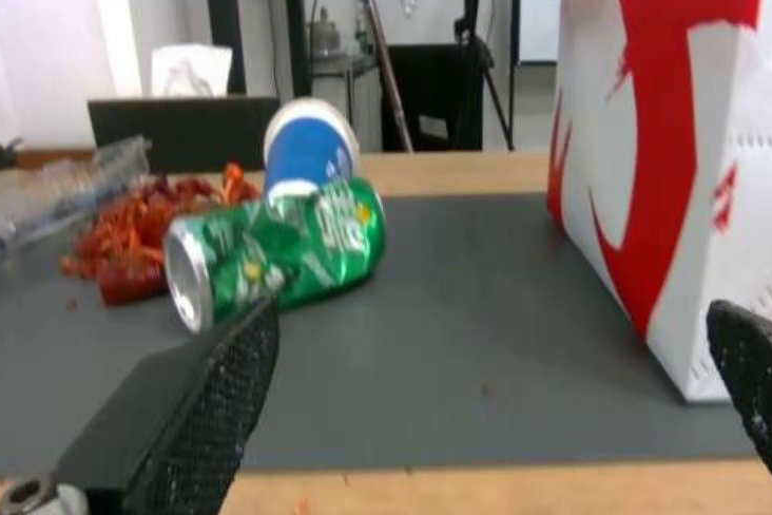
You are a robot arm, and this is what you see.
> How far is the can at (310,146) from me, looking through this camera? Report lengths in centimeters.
Roughly 45.5 cm
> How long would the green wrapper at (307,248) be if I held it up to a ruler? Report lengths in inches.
Roughly 5.8 in
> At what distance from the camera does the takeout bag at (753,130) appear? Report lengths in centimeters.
Roughly 20.9 cm
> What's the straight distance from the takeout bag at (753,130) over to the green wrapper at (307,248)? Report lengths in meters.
Roughly 0.263 m
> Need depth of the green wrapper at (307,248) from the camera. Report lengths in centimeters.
Roughly 34.7 cm
